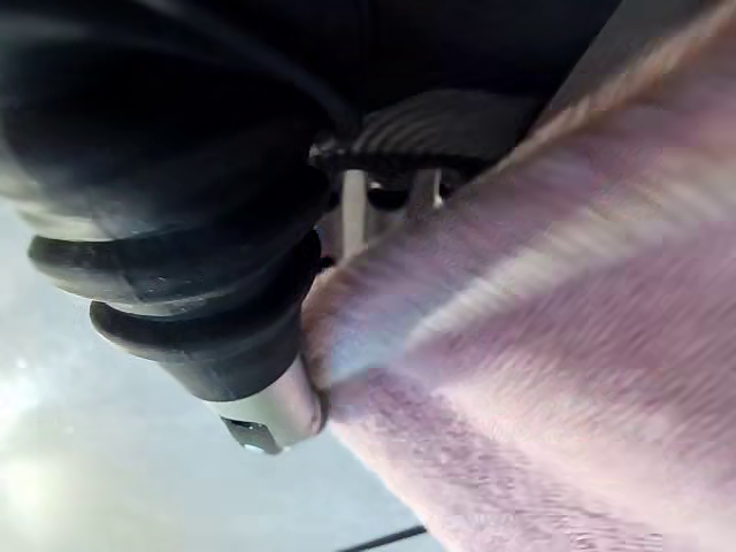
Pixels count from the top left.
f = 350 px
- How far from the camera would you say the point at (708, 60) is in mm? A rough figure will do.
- 65 mm
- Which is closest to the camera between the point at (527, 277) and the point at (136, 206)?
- the point at (136, 206)
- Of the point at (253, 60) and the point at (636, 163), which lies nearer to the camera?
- the point at (253, 60)
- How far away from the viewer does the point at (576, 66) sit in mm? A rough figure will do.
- 80 mm
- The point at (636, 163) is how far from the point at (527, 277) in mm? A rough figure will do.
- 32 mm
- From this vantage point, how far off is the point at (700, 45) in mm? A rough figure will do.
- 66 mm
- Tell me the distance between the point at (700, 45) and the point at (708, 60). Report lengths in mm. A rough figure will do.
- 4 mm
